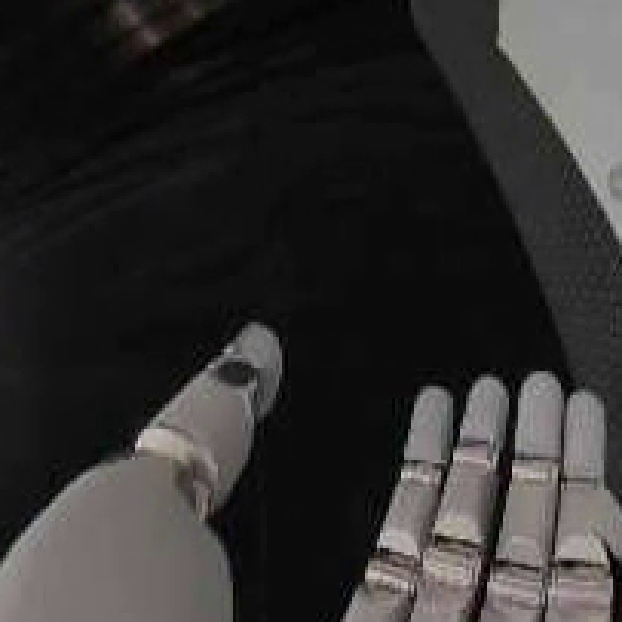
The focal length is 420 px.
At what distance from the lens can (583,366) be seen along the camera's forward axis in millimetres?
288

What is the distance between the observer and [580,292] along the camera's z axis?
287mm

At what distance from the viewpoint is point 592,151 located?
241 millimetres

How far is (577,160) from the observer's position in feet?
0.864

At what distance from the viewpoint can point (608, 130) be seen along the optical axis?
22.0 centimetres

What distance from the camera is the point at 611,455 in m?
0.242

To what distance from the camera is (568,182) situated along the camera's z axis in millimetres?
287
